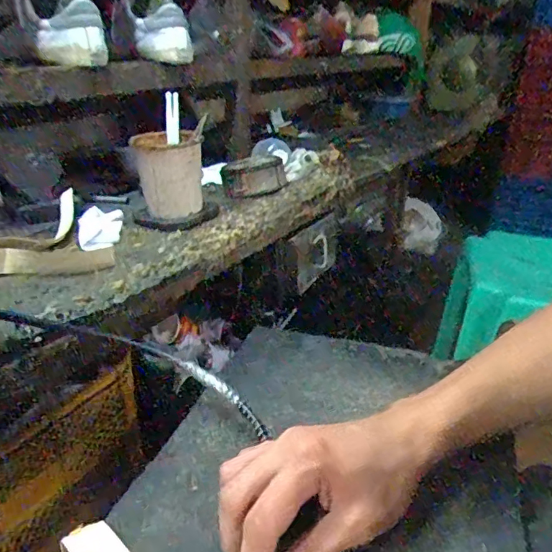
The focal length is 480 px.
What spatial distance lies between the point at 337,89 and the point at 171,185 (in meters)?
1.027

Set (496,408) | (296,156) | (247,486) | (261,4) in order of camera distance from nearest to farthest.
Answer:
(247,486) → (496,408) → (296,156) → (261,4)

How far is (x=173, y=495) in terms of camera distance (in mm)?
372

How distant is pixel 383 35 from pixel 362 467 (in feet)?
4.873

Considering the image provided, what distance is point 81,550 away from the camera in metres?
0.330

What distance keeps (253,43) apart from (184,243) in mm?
656

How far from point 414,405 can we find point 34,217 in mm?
617

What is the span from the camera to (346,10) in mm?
1329

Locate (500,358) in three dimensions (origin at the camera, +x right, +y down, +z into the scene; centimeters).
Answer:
(16.8, 6.2, 36.0)

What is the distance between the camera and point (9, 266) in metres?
0.544

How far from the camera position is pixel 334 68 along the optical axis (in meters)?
1.443

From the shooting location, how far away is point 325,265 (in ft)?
2.859

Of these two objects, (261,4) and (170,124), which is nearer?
(170,124)

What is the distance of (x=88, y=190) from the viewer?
0.740 metres

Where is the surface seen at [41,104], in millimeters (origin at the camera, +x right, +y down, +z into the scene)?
(-290, -213, 595)

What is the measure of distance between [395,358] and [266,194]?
36.9 cm

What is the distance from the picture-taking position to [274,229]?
714 mm

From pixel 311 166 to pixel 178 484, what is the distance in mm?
635

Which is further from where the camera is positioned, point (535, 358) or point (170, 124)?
point (170, 124)

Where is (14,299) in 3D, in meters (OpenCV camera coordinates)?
(-0.271, 0.025, 0.498)

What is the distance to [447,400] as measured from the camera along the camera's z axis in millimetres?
339

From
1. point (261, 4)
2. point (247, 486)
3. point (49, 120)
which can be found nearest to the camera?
point (247, 486)

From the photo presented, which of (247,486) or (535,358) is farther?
(535,358)
